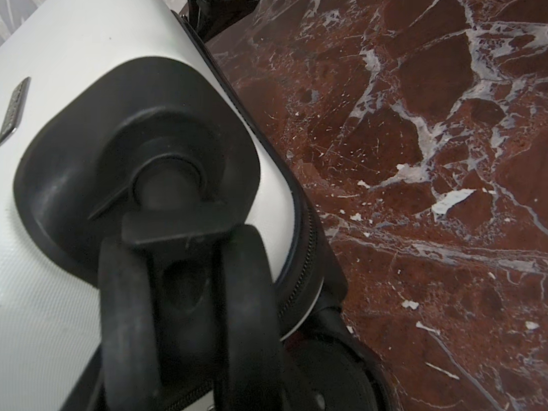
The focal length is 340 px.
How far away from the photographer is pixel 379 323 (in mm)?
253

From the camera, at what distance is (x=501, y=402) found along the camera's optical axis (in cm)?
21.7

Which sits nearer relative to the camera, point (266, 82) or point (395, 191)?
point (395, 191)

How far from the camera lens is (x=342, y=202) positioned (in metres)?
0.302

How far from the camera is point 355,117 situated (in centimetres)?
33.6

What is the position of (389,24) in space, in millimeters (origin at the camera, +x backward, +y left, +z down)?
(-373, -115, -178)

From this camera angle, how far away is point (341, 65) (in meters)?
0.374

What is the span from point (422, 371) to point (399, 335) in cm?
2.0

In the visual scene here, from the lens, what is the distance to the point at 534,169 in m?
0.261

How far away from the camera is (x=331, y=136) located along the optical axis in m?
0.337

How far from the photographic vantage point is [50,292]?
103 millimetres

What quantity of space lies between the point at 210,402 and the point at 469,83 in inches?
12.37

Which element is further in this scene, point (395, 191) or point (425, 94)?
point (425, 94)

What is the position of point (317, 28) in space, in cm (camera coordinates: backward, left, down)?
(-41.9, -5.0, -20.3)

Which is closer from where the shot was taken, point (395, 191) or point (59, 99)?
point (59, 99)

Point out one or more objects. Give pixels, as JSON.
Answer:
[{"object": "caster", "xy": [167, 179]}]

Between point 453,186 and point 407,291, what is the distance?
7.8 cm

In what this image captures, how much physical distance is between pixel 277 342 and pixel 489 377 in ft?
0.646
